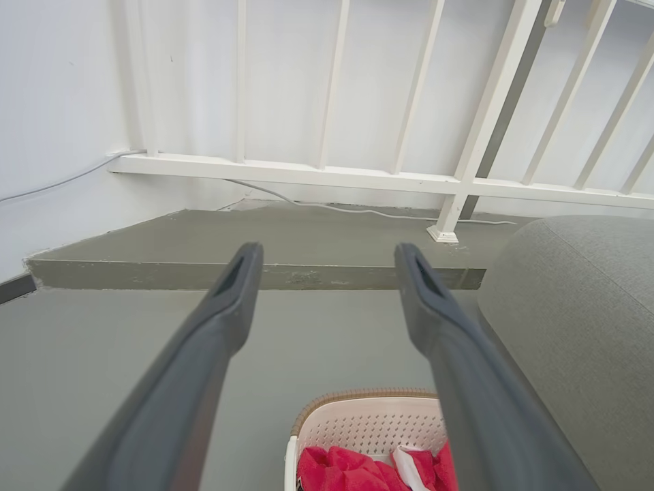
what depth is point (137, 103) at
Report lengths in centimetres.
Approximately 65.0cm.

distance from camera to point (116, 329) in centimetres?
62.5cm or so.

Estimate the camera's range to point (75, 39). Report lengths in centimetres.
It's about 53.4cm away.

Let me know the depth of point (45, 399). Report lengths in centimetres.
It's 49.7cm away.

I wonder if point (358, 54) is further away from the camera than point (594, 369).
yes

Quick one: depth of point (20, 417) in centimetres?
That's 46.8cm.

